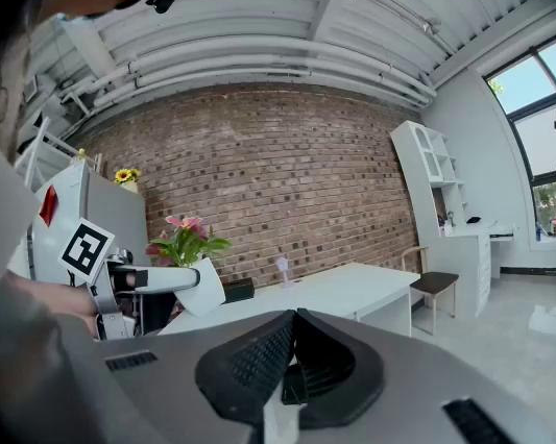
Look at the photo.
Need the camera-distance difference: pixel (401, 104) minus pixel (292, 121). In cm, please. Digits only. 34
Depth reading at pixel (364, 141)? In cm, please. Digits only. 134
At what distance from the camera does pixel (310, 137) appear? In cm, please. Digits only. 125
Pixel (255, 312) to pixel (364, 141), how far? In cm, please. Digits only. 170
Compute the norm of the vector from pixel (292, 121) to pixel (377, 107). In cm, please. Digits only. 120
So how much further back is pixel (377, 107) than pixel (420, 255), then? In cm, please. Digits only. 20
Distance of pixel (255, 312) from the lens? In cm, please. Digits only. 67
